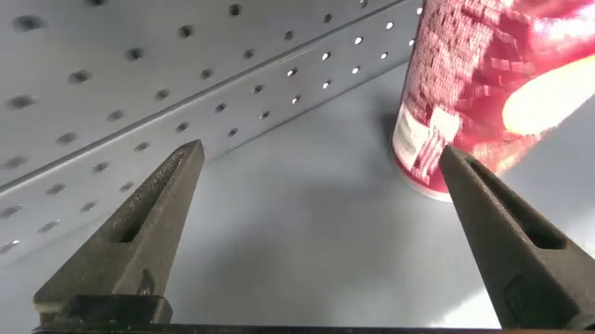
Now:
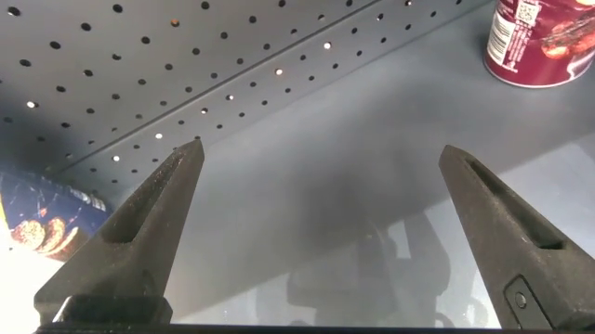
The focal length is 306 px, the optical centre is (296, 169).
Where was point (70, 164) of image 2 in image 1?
out of view
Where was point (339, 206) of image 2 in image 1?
out of view
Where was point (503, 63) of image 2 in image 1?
[413, 169]
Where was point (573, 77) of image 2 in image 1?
hidden
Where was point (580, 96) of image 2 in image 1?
hidden
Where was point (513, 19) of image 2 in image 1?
[426, 123]
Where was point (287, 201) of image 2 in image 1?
out of view
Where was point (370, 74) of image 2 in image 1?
[248, 159]
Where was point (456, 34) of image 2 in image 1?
[355, 109]
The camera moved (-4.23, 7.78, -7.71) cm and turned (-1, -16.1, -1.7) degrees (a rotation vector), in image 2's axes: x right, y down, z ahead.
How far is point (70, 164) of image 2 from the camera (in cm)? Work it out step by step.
Match in image 1: out of view, so can't triangulate
Estimated depth: about 27.1 cm
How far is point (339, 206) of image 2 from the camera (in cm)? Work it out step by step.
Match in image 1: out of view, so can't triangulate
Estimated depth: about 22.8 cm
